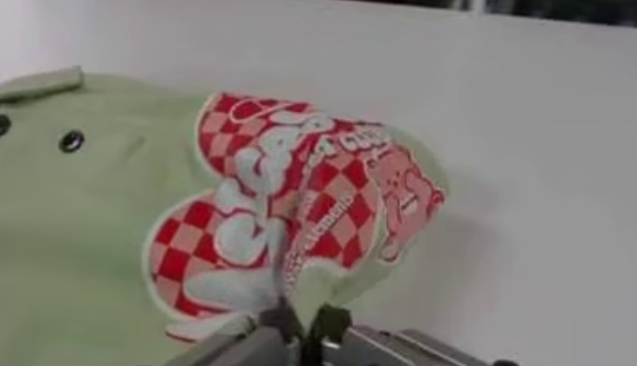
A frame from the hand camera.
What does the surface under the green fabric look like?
It is a plain, smooth, whitish surface.

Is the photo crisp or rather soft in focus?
Rather soft and blurry

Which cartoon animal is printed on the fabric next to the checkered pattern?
Bear

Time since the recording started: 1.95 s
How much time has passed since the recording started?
1.95 seconds

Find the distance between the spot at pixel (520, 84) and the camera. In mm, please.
I'd say 419 mm.

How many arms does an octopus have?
An octopus has eight arms.

